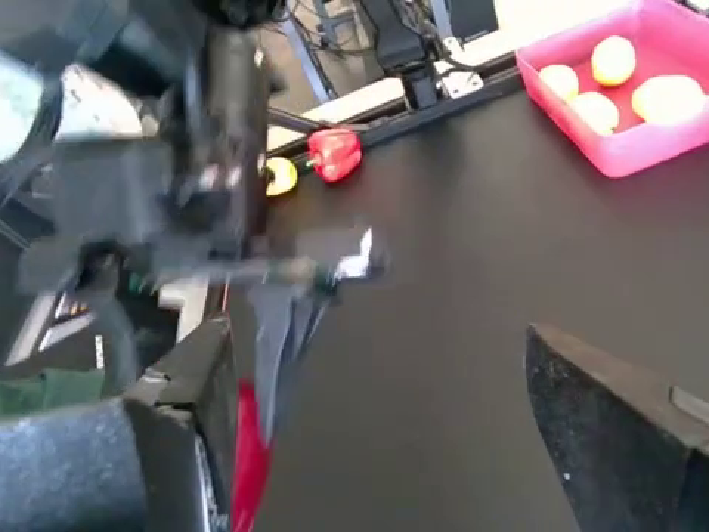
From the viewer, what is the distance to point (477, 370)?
449mm

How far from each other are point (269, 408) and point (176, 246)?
3.49 inches

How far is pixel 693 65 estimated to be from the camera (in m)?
0.59

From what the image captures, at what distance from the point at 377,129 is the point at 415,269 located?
295mm

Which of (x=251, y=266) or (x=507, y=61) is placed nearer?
(x=251, y=266)

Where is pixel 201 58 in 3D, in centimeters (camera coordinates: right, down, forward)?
(-6.8, -9.3, 21.8)

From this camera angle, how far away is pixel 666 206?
1.573ft

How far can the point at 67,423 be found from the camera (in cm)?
4.4

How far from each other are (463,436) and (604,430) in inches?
14.53

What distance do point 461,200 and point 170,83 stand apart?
0.45 m

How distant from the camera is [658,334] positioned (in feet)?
1.32

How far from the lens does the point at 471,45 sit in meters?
0.85

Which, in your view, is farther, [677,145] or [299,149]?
[299,149]

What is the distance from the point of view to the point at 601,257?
473 mm

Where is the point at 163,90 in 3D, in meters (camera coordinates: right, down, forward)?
(-0.086, -0.079, 0.220)

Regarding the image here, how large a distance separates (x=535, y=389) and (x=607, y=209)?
19.15 inches

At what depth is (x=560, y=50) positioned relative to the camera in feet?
2.23

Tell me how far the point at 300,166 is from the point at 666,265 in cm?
54.8

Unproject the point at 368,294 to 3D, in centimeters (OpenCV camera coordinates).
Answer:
(1.7, 3.4, 57.0)

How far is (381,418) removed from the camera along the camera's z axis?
45.8cm

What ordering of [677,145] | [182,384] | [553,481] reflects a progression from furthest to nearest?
[677,145], [553,481], [182,384]

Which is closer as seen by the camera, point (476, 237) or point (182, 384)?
point (182, 384)

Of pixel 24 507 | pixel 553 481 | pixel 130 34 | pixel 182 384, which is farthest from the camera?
pixel 553 481
